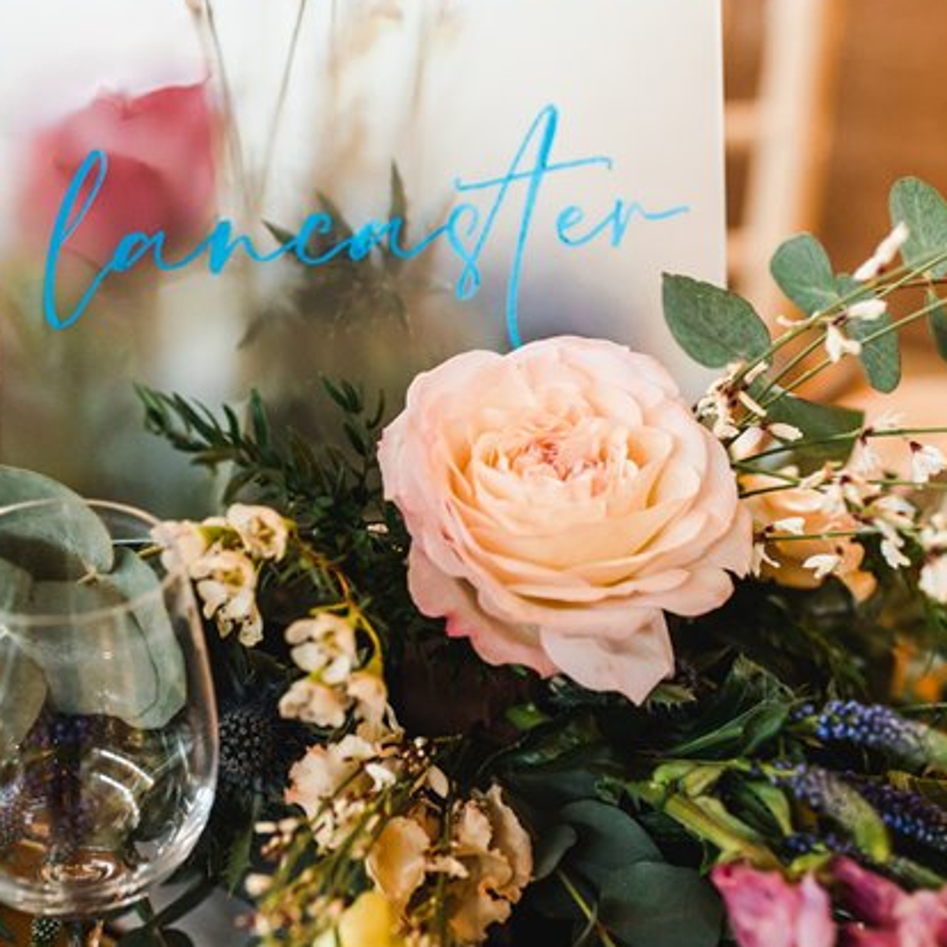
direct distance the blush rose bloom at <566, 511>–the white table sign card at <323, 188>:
15 cm
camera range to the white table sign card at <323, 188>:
68 cm
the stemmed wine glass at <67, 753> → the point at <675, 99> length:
27 cm
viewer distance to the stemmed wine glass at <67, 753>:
56 cm
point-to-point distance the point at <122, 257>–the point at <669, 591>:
20 cm
